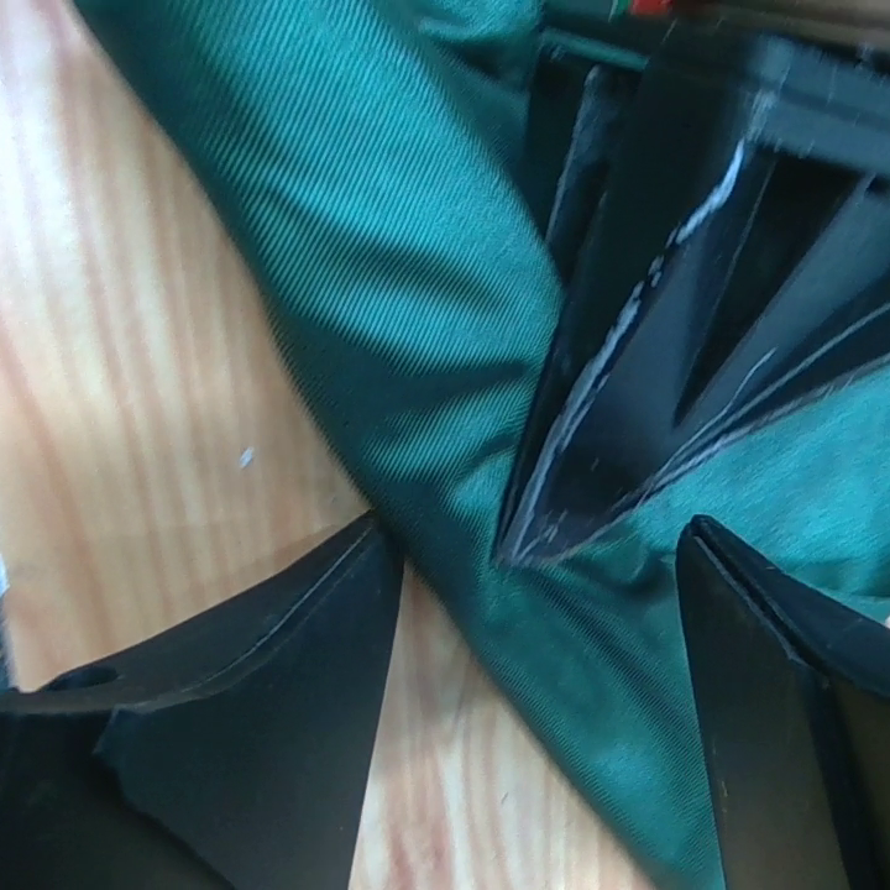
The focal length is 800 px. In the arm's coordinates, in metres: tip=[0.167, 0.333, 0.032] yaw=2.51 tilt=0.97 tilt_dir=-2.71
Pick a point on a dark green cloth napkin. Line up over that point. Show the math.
Dark green cloth napkin: at (336, 106)
Spot straight below the gripper: (535, 534)
Gap right in the picture ≈ -0.039 m
Gap up in the picture ≈ 0.069 m
Picture right, in the arm's axes = (cos(yaw), sin(yaw)) = (cos(2.51), sin(2.51)) = (-0.807, 0.590)
Picture up, in the arm's axes = (-sin(yaw), cos(yaw)) = (-0.590, -0.807)
Move = gap right × picture right + gap up × picture up = -0.039 × (-0.807, 0.590) + 0.069 × (-0.590, -0.807) = (-0.009, -0.079) m
New position = tip + move = (0.167, 0.333) + (-0.009, -0.079) = (0.158, 0.254) m
Length of the move = √((-0.009)² + (-0.079)²) = 0.080 m
Lined up before the move (within 0.02 m)? 0.080 ≥ 0.02, so no
